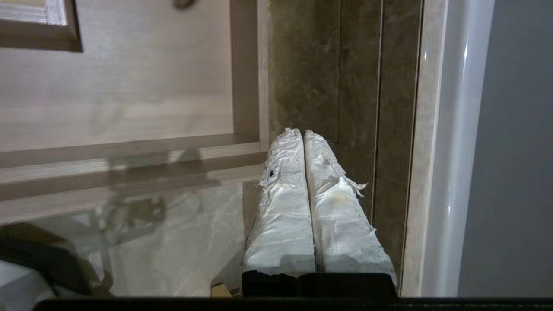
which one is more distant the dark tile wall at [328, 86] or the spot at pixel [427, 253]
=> The dark tile wall at [328, 86], by depth.
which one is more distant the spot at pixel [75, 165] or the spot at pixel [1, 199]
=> The spot at pixel [75, 165], by depth.
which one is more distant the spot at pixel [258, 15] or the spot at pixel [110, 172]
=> The spot at pixel [258, 15], by depth.
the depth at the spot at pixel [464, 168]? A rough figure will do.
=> Around 39 cm.
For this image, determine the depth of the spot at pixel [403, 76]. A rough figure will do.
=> The camera is 36 cm from the spot at pixel [403, 76].
